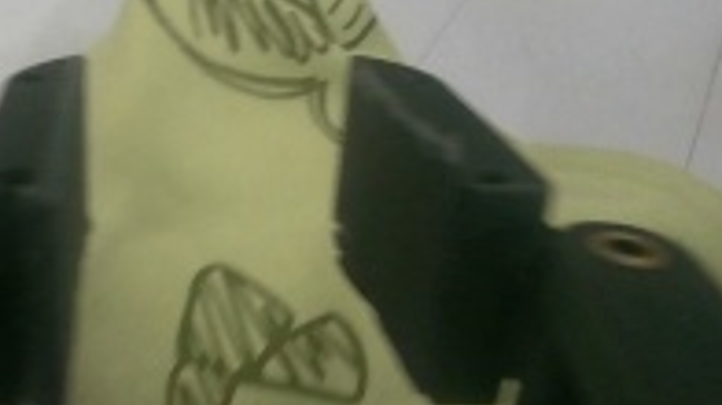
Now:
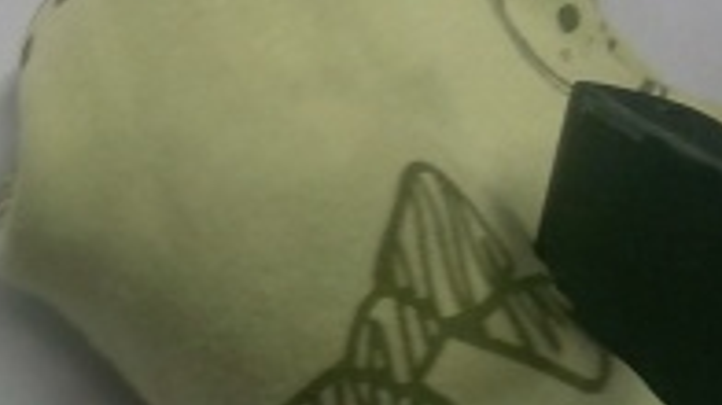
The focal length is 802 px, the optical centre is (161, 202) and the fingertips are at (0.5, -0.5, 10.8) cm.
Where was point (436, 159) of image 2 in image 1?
[232, 256]
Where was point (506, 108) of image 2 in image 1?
[314, 196]
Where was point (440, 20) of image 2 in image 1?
[253, 146]
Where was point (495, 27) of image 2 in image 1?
[315, 134]
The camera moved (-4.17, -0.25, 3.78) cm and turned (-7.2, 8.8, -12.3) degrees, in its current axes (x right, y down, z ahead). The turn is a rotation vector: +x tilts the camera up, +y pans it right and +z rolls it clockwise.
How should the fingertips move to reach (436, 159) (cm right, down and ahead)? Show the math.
Match in image 1: (232, 256)
Lens distortion: small
With the camera's turn undone = (232, 256) rotated by (7.2, -8.8, 12.3) degrees = (107, 156)
Disparity in x = 107 - 436 = -329 px
Pixels from centre = 107 - 161 = -54 px
Depth = (focal length × move right - pixels from centre × move ahead) / disparity = (802 × (-4.17) - (-54) × 3.78) / (-329) = (-3344.34 - (-204.12)) / (-329) = -3140.22 / (-329) = 9.5 cm
Right of the camera = (x - centre x) × depth / focal length = (436 - 161) × 9.5 / 802 = 3.3 cm
Down from the camera = (y - centre y) × depth / focal length = (159 - 202) × 9.5 / 802 = -0.5 cm
Offset = (right, down, depth) - fingertips = (3.3, -0.5, 9.5) - (0.5, -0.5, 10.8) = (2.8, 0.0, -1.3) cm
Between the fingers? maybe
